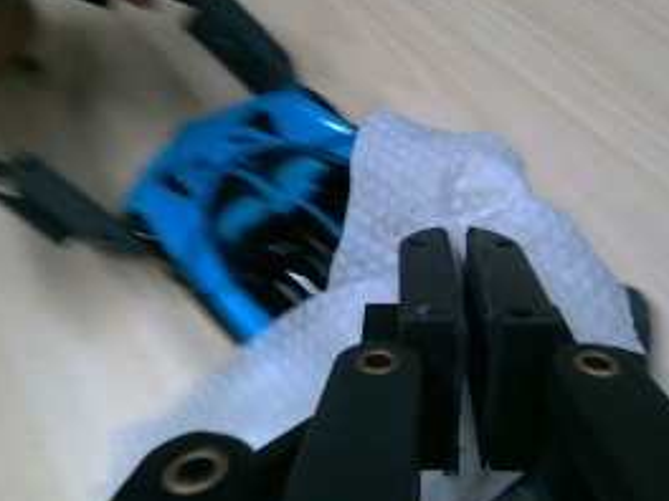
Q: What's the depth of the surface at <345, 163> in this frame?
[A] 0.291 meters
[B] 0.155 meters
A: [B] 0.155 meters
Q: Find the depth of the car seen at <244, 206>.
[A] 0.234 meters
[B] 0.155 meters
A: [B] 0.155 meters
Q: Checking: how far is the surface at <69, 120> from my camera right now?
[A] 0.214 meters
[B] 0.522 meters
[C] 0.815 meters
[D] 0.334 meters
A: [A] 0.214 meters
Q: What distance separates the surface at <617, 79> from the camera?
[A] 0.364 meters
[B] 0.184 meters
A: [B] 0.184 meters
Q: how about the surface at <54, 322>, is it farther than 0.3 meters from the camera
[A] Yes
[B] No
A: [B] No
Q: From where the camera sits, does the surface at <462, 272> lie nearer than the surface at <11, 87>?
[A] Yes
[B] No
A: [A] Yes
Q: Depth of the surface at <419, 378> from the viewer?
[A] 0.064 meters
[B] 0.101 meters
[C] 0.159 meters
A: [A] 0.064 meters
